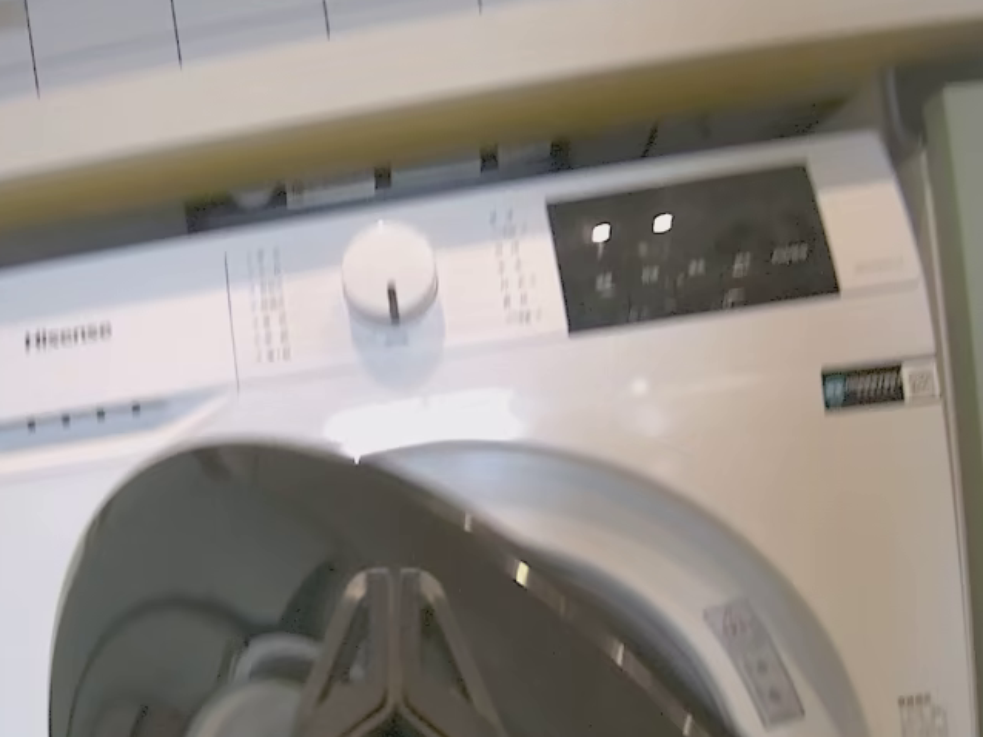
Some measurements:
Give the pixel coordinates of a knob.
Answer:
389,272
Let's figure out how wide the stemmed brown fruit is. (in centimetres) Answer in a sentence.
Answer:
I can't find the stemmed brown fruit in this picture.
